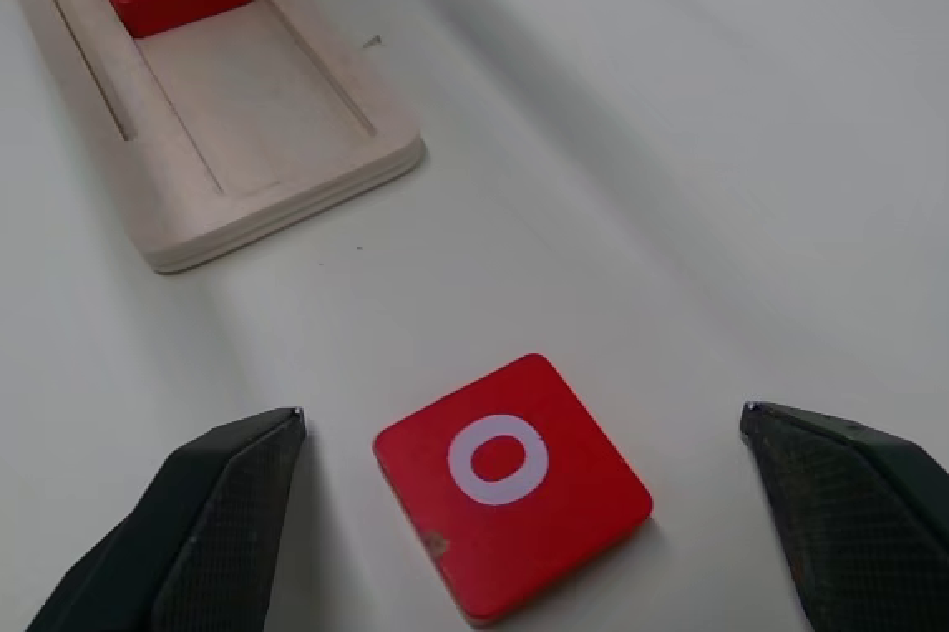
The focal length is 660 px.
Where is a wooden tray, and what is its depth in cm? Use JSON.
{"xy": [234, 121], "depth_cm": 14.2}
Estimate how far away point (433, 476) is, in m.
0.092
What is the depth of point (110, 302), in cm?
12.3
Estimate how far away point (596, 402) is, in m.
0.109
